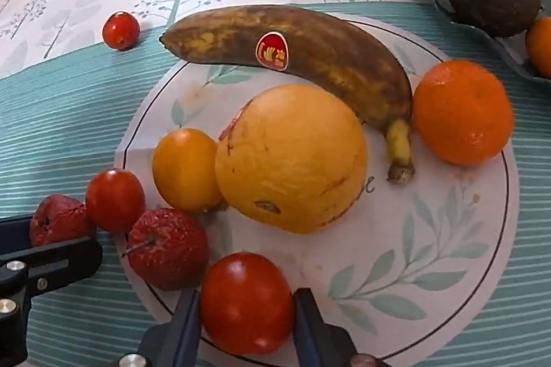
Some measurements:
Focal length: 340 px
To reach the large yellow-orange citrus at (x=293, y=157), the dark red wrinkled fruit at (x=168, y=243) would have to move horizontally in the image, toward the right.
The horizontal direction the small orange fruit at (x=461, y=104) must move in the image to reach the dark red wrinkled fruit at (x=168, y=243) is left.
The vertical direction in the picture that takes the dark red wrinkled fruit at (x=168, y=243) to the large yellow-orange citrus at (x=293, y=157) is up.
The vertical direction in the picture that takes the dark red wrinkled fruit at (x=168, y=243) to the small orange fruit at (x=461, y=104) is up.
